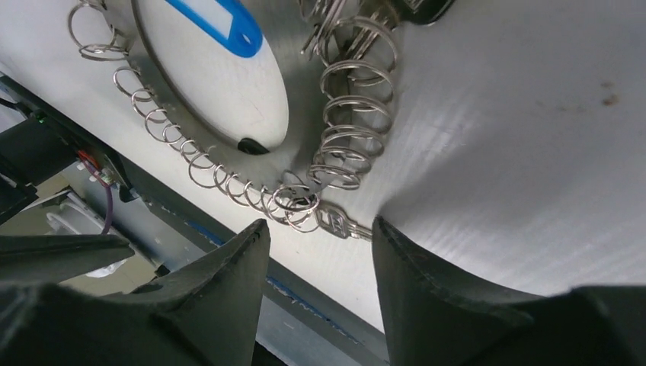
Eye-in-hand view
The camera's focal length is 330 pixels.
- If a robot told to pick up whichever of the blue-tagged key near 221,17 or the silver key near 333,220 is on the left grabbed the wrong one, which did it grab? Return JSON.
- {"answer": "the silver key"}
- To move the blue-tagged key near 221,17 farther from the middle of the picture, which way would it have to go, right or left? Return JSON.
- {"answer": "left"}
